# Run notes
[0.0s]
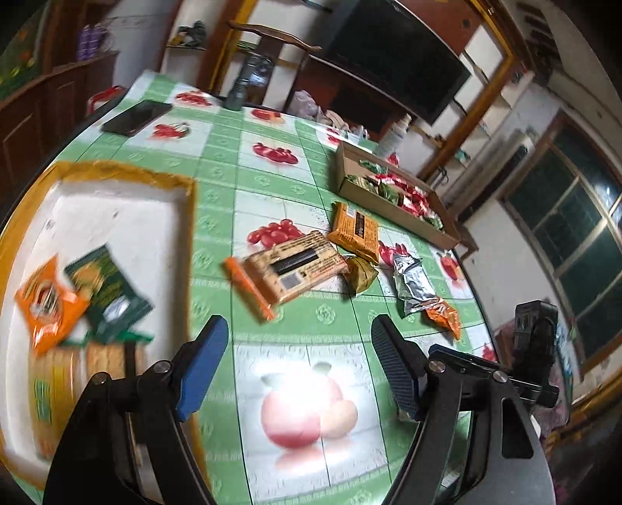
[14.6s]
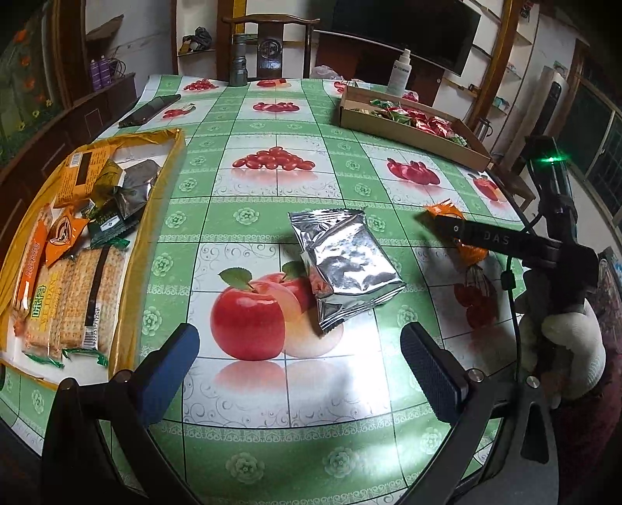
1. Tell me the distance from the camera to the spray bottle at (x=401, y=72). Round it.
About 42 cm.
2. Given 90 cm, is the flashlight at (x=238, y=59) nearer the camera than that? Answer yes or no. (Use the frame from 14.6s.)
yes
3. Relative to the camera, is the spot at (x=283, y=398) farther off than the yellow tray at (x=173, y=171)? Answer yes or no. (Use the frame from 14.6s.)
no
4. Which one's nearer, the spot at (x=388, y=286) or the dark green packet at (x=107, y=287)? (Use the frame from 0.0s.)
The dark green packet at (x=107, y=287) is the nearer one.
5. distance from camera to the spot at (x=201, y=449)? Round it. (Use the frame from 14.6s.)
Somewhere near 10 cm.
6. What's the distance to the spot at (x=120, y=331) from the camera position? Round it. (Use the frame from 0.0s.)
Maybe 13 cm.
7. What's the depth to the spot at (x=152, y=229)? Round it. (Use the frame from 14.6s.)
Depth: 17 cm.
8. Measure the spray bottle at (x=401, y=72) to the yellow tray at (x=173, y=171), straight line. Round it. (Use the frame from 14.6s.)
Estimated: 57 cm.
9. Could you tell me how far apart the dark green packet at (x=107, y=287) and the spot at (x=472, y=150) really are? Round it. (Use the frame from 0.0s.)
Just about 296 cm.
